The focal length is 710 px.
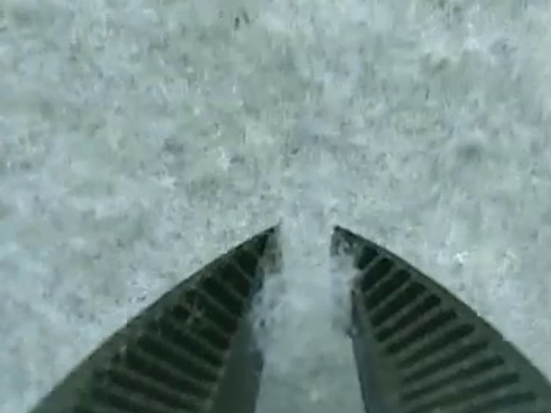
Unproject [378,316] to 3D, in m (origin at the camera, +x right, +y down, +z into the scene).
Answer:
(0.016, 0.017, 0.108)

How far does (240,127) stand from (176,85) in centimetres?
1.6

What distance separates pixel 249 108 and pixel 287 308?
4.0 cm

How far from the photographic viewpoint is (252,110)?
0.141 meters

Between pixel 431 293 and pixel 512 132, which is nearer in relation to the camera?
pixel 431 293

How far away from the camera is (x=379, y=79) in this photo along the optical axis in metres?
0.140

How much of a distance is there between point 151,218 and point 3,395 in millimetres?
42

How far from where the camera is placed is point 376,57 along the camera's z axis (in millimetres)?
140

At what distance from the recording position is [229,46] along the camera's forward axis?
0.468ft

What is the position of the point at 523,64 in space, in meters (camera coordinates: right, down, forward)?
(0.050, -0.028, 0.137)

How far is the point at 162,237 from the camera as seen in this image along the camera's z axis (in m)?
0.141

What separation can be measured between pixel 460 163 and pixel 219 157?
4.8cm

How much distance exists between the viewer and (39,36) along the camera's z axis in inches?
5.74

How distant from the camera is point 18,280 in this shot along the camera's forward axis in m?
0.142

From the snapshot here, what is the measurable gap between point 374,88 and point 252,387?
6.2 cm

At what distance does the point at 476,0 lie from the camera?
139 millimetres

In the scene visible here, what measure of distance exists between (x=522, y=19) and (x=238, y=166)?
0.213 feet

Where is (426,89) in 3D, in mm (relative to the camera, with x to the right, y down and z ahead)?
(30, -23, 139)

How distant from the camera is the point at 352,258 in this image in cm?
12.2

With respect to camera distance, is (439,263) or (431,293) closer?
(431,293)

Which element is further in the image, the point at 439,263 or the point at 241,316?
the point at 439,263
